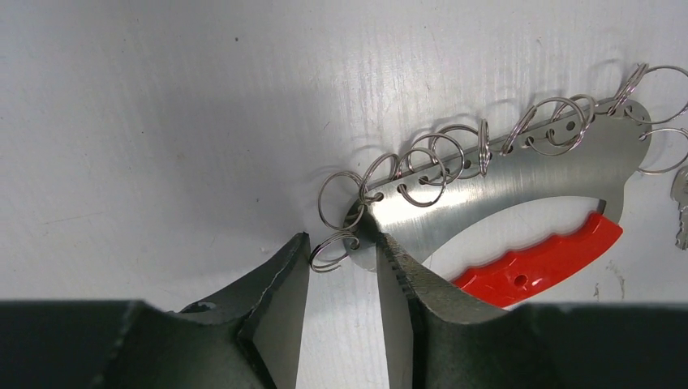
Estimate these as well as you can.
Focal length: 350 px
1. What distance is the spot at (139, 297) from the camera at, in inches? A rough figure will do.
6 inches
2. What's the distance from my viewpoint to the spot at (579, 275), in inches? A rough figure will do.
7 inches
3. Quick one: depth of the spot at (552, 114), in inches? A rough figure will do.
6 inches
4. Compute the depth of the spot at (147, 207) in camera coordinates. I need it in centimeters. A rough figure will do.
14 centimeters
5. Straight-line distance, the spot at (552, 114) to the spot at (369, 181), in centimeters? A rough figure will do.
9 centimeters
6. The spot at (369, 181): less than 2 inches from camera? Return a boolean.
false
